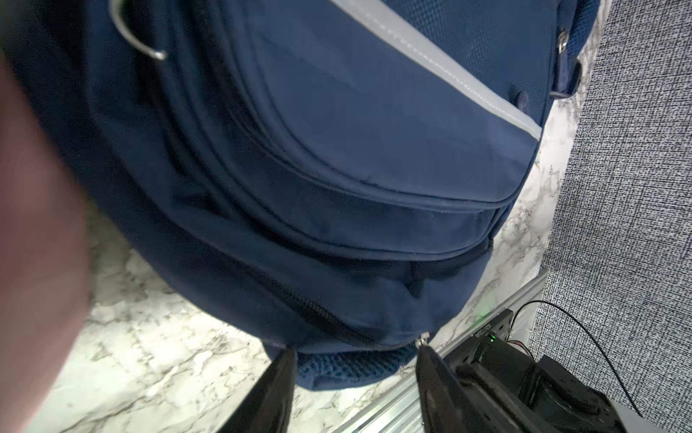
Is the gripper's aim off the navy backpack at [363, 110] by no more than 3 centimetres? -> no
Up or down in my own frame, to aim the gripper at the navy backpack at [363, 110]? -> It's up in the gripper's frame.
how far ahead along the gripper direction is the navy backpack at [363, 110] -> 16 millimetres in the pointing direction.
